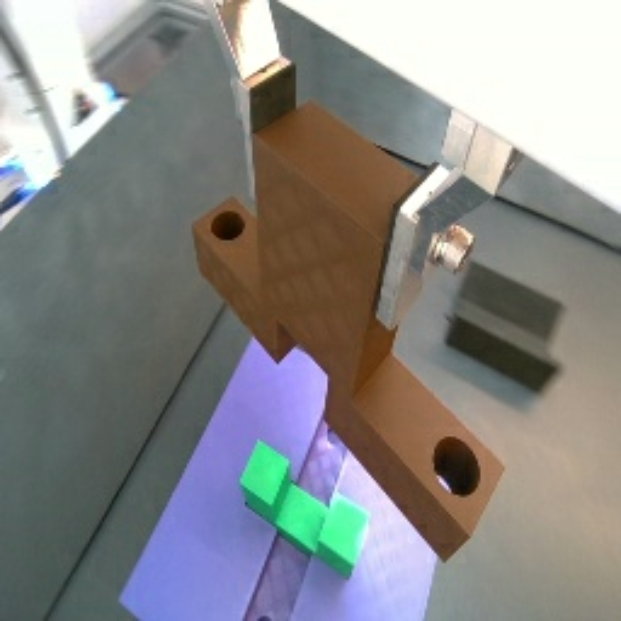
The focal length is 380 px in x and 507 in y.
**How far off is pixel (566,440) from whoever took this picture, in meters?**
0.426

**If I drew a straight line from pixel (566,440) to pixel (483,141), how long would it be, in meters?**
0.445

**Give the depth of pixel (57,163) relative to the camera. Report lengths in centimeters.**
50.3

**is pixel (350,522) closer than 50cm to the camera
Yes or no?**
yes

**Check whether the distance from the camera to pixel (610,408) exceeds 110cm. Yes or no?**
no

